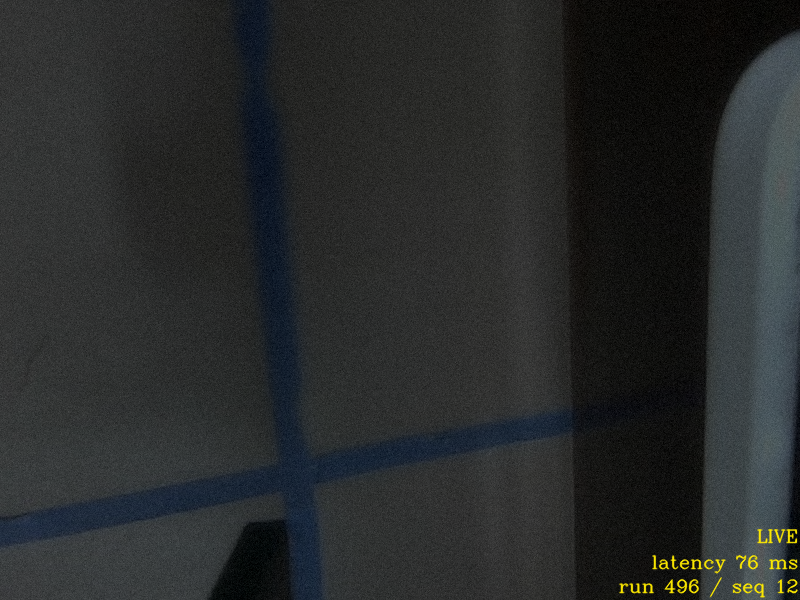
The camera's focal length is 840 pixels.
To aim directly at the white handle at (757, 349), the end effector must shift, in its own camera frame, up.
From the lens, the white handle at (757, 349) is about 0.13m away.
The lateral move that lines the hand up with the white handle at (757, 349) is 0.04m right.
